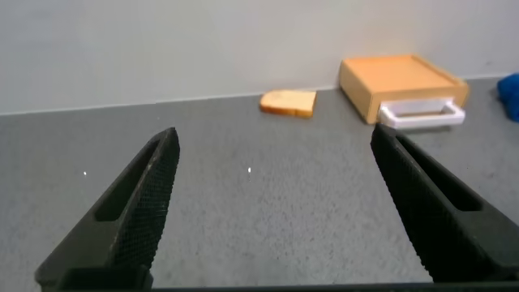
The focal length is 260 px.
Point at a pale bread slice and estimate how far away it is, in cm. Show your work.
Pixel: (290, 102)
Edges: (260, 101), (314, 104)
Size in pixels = √((314 - 260)² + (104 - 101)²) = 54 px
Actual size ≈ 12.8 cm
Depth = focal length · actual size / size in pixels = 260 · 12.8 / 54 = 61.6 cm
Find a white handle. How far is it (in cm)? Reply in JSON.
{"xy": [411, 106], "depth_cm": 53.3}
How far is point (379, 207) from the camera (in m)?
0.384
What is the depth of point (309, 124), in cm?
58.2
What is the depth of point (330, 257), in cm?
32.6
